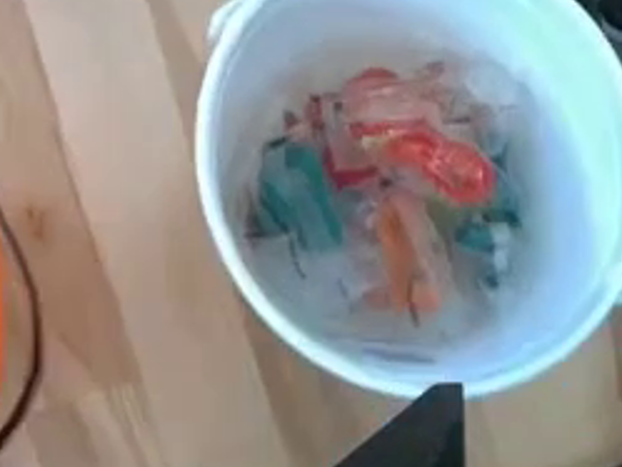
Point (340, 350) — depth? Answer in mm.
Point (340, 350) sits about 270 mm away.
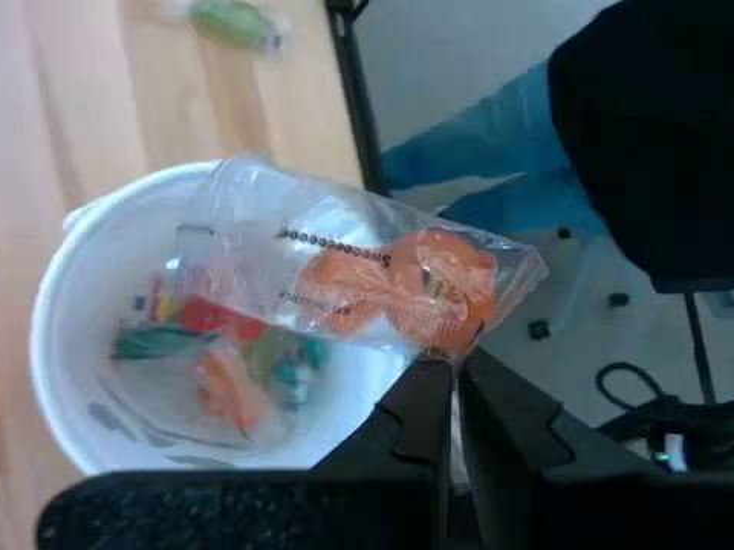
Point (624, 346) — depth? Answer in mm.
Point (624, 346) sits about 1613 mm away.
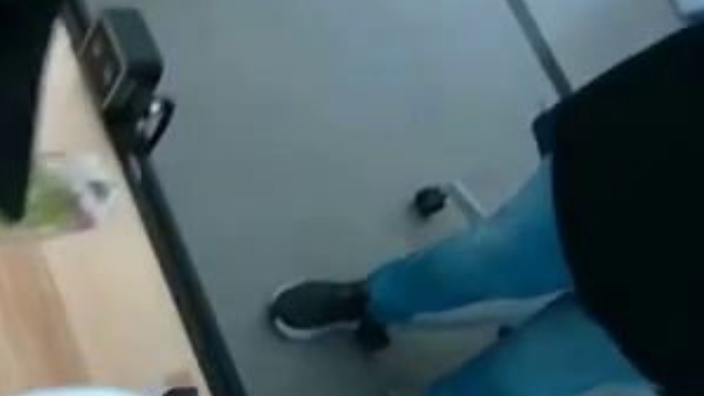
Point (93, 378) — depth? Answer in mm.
Point (93, 378) sits about 379 mm away.
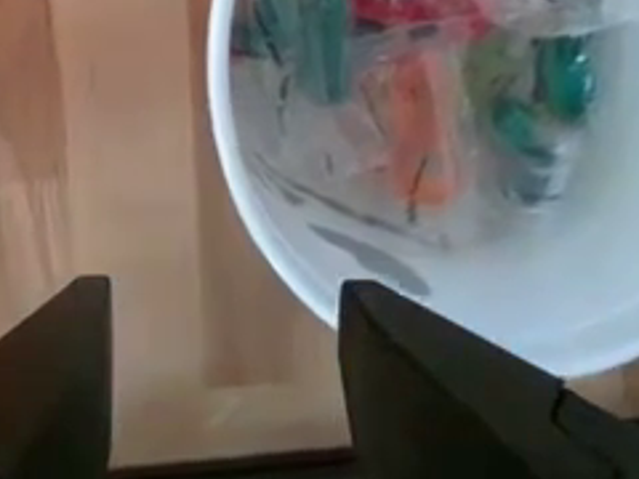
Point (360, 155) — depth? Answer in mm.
Point (360, 155) sits about 256 mm away.
